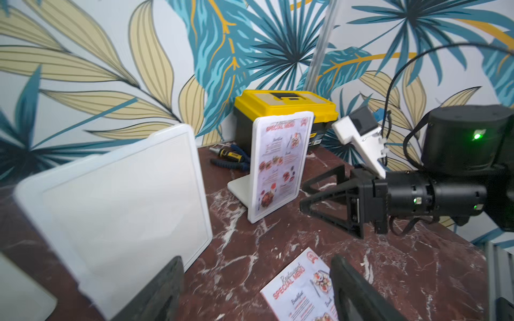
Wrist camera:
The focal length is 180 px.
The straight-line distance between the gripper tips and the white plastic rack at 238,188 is 37.6 centimetres.
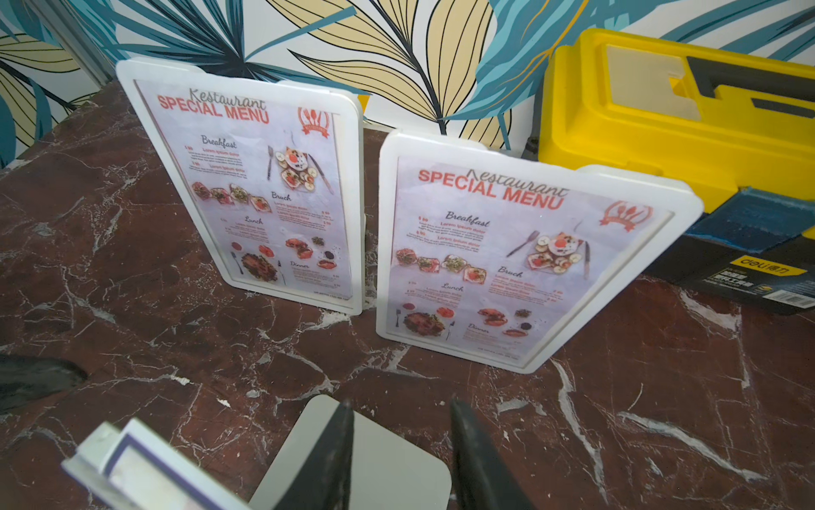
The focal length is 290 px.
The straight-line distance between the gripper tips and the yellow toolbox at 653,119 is 28.3 centimetres.
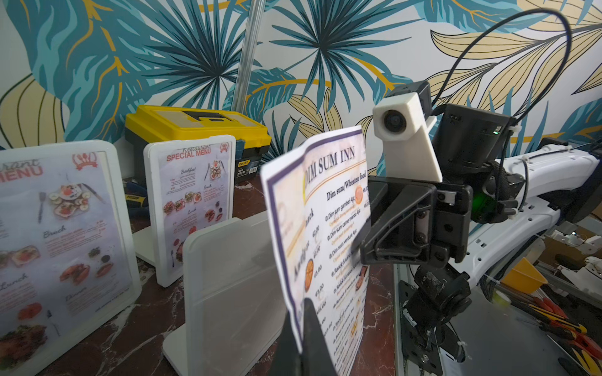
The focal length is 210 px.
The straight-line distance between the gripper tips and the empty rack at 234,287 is 15.5 centimetres.
